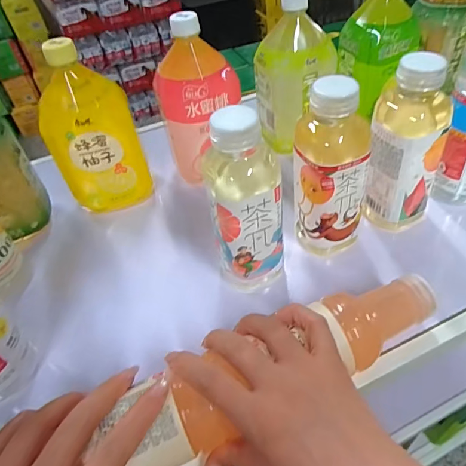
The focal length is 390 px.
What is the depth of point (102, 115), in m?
0.415
